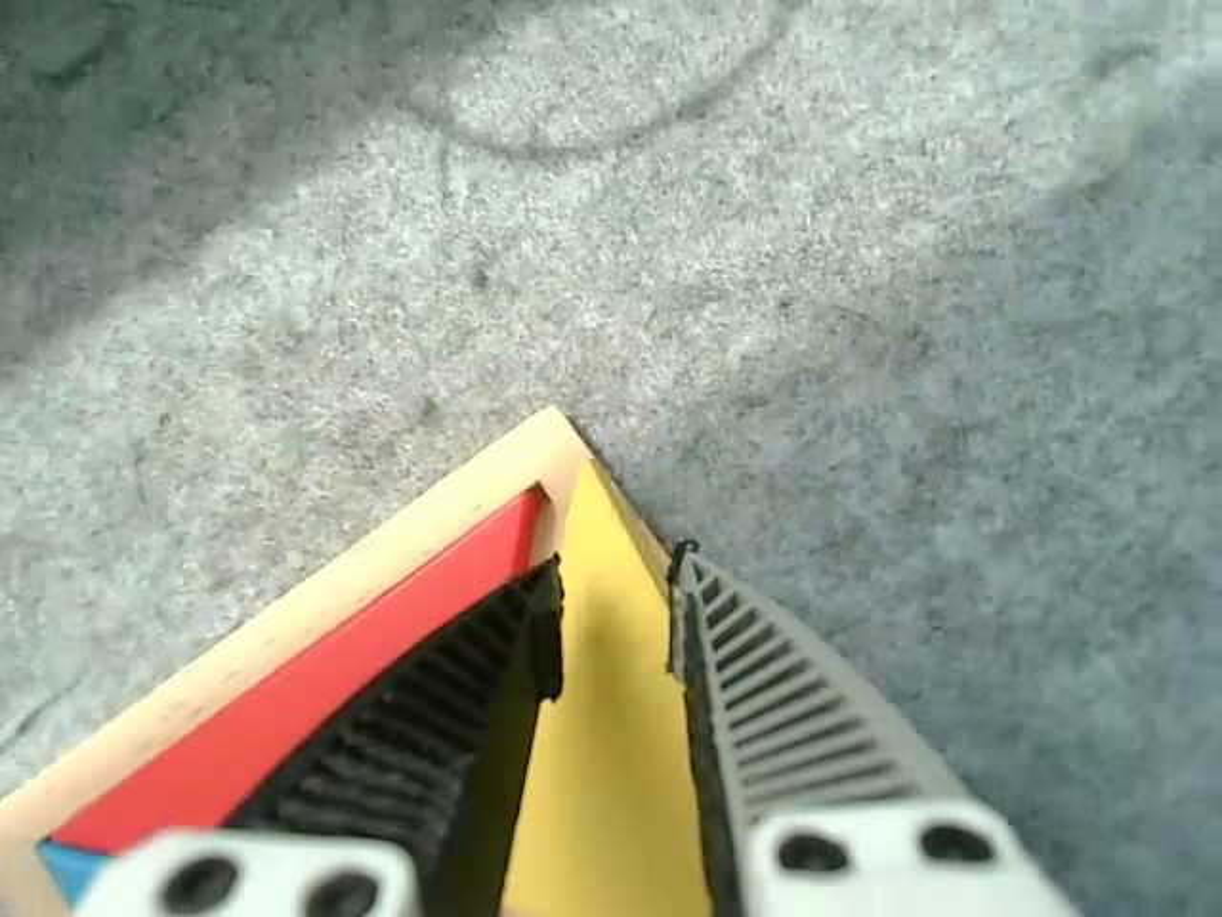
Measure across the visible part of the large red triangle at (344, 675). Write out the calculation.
Physical size ≈ 8.5 cm
Edge pixels: (99, 853), (531, 541)
Apparent size = √((531 − 99)² + (853 − 541)²) = 533 px
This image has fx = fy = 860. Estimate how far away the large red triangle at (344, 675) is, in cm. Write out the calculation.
Depth = focal length × physical size ÷ apparent size = 860 × 8.5 ÷ 533 = 13.7 cm
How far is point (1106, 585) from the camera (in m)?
0.14
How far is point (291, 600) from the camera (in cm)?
14.1
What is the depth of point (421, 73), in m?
0.16
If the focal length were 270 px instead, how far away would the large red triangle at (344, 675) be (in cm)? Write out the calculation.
Depth = focal length × physical size ÷ apparent size = 270 × 8.5 ÷ 533 = 4.3 cm
